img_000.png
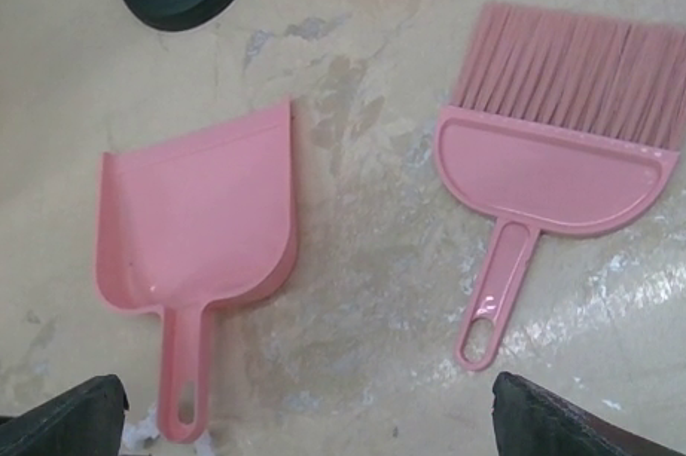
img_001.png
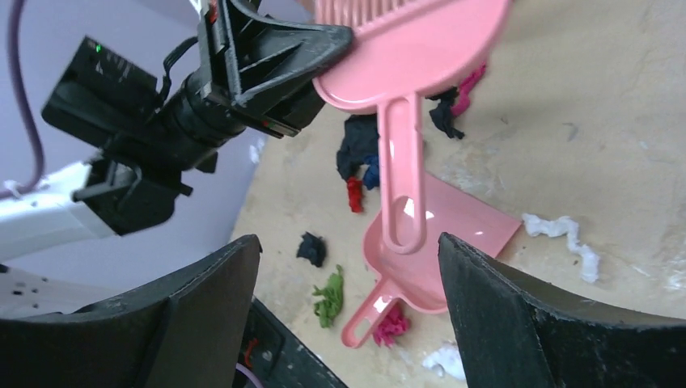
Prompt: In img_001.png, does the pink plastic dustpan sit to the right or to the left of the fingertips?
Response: right

